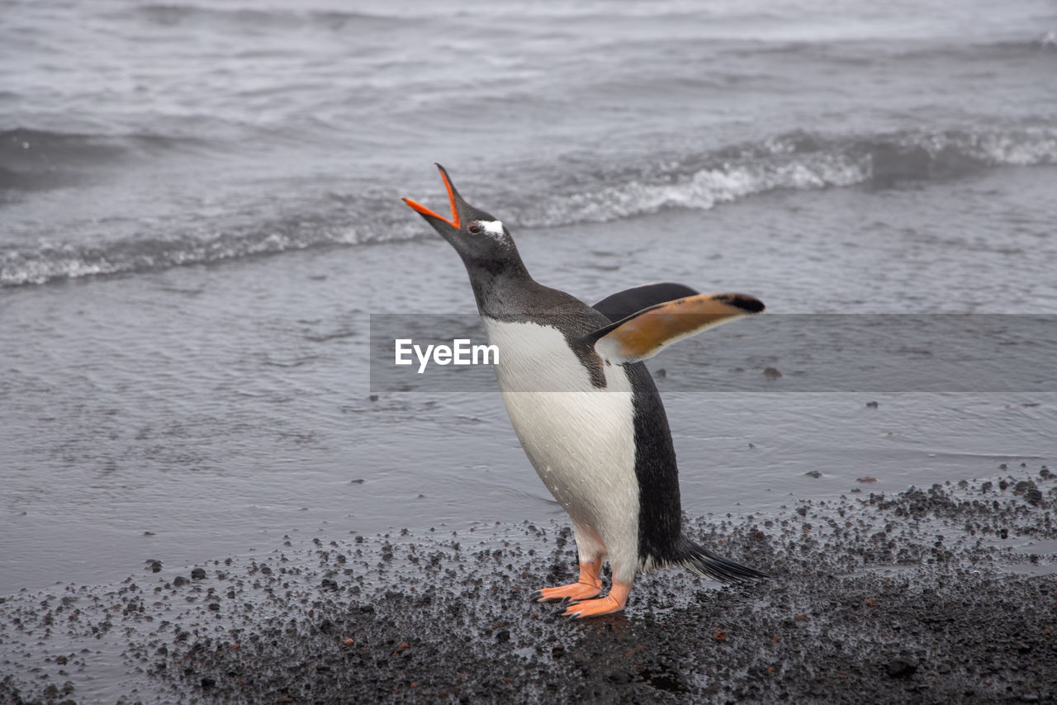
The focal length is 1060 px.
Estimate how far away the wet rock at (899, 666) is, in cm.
301.4
